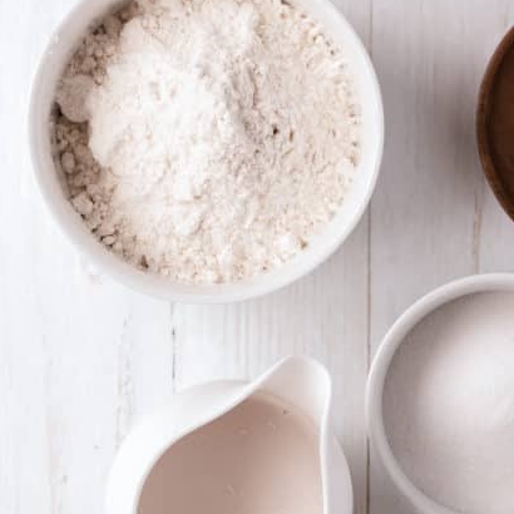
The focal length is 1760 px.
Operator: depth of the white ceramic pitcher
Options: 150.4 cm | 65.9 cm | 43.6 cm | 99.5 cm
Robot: 65.9 cm
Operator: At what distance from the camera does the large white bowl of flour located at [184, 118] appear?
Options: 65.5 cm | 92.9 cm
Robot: 65.5 cm
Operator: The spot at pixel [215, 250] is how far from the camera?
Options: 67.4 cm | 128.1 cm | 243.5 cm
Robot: 67.4 cm
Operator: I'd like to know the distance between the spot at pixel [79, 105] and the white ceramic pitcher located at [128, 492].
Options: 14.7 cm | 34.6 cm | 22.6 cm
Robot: 14.7 cm
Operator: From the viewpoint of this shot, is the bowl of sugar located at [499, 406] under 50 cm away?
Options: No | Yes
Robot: No
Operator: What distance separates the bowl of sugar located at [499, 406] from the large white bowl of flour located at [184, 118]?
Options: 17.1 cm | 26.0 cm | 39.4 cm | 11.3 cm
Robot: 17.1 cm
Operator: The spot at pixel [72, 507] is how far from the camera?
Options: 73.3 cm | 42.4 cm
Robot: 73.3 cm
